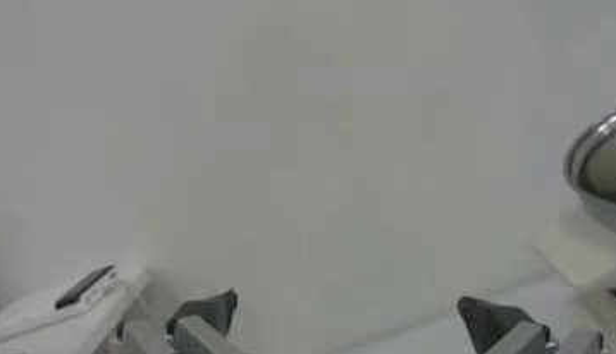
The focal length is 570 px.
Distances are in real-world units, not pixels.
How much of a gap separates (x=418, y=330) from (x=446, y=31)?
14.01 inches

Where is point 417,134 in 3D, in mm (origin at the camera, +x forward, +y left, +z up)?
(647, -126, 49)

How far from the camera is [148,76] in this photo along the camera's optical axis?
0.668 m

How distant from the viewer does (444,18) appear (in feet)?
1.994

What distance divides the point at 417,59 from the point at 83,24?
0.387 meters

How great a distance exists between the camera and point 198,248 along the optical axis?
71.7cm

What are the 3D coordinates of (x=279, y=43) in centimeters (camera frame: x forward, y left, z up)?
(63.9, 3.1, 15.1)

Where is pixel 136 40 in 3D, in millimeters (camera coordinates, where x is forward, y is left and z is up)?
(658, 198, 158)

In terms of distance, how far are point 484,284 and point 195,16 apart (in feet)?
1.527

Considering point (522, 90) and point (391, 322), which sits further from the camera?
point (391, 322)

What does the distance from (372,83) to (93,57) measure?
328 millimetres

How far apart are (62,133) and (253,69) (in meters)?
0.252

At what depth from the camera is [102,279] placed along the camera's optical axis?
0.677m

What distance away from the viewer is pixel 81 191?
2.350 feet

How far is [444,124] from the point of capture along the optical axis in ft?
2.100

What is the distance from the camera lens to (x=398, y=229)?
679mm

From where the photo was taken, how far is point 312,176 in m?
0.675

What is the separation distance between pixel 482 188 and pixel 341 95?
0.646ft

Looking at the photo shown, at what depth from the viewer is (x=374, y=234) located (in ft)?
2.246
